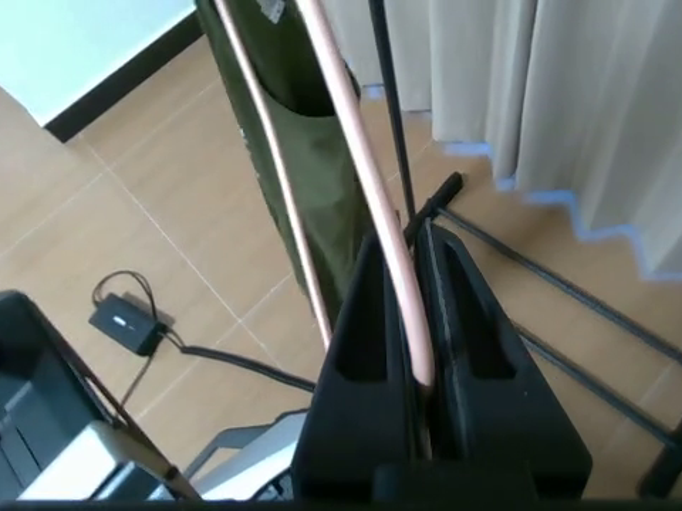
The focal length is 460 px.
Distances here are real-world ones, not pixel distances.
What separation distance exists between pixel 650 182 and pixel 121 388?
4.299ft

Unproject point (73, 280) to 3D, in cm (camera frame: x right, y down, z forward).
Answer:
(-76.1, 7.1, 137.7)

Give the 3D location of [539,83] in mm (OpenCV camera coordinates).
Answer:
(366, -318, 825)

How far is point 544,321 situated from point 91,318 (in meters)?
1.122

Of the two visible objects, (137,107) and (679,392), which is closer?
(679,392)

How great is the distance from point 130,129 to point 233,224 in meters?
0.567

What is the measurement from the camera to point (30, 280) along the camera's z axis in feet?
4.667

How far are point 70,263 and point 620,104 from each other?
1.448 meters

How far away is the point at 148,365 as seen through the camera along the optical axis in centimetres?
120.2

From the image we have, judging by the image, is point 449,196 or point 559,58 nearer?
point 559,58

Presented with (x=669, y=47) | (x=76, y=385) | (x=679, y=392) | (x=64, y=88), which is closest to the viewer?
(x=76, y=385)

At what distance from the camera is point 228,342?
1166 millimetres

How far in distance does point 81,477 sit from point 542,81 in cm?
87.3

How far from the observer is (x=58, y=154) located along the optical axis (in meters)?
1.598

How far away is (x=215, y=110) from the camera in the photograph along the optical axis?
147.8cm

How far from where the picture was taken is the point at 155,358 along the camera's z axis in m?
1.206

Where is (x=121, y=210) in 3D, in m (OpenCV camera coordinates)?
(-0.648, -0.133, 1.425)

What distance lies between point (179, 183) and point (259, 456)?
885 mm

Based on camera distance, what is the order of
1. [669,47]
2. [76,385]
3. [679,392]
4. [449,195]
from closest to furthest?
[76,385], [669,47], [679,392], [449,195]

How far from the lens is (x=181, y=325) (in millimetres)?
1221

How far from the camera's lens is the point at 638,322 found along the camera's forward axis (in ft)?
3.002

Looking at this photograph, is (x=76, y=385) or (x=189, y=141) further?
(x=189, y=141)

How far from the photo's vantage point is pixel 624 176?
87.8cm
